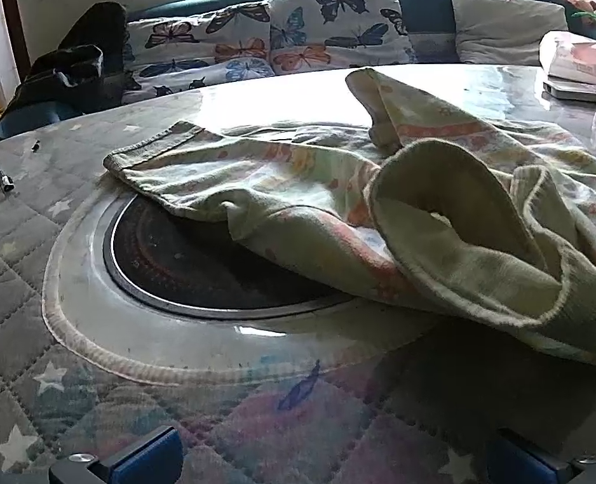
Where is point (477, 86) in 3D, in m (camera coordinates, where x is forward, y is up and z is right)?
(0.548, 0.205, 0.221)

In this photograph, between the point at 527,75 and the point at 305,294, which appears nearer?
the point at 305,294

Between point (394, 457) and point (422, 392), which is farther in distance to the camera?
point (422, 392)

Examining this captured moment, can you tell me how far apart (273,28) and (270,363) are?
1.82 metres

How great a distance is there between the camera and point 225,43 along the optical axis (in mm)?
1758

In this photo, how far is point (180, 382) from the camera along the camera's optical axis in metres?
0.20

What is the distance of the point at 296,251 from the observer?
250mm

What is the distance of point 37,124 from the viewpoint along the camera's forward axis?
1.27 meters

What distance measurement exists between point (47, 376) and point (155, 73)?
175.0 cm

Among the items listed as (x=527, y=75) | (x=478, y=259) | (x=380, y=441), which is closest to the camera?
(x=478, y=259)

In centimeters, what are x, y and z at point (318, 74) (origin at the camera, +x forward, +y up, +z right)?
(60.9, 22.7, 2.4)

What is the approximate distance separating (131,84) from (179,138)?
1.47 m

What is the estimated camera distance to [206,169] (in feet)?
1.27

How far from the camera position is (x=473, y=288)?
0.14 meters

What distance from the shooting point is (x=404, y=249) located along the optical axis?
0.505ft

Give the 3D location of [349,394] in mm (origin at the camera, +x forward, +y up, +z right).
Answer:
(190, -64, 21)

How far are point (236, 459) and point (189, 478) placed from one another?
0.02 meters

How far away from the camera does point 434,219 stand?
0.17 metres

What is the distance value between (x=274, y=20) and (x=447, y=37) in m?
0.77

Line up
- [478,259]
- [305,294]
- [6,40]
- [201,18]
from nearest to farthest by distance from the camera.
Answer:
[478,259] → [305,294] → [201,18] → [6,40]

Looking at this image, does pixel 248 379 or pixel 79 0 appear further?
pixel 79 0

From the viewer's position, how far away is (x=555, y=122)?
1.455 feet

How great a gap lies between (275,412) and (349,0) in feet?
6.32
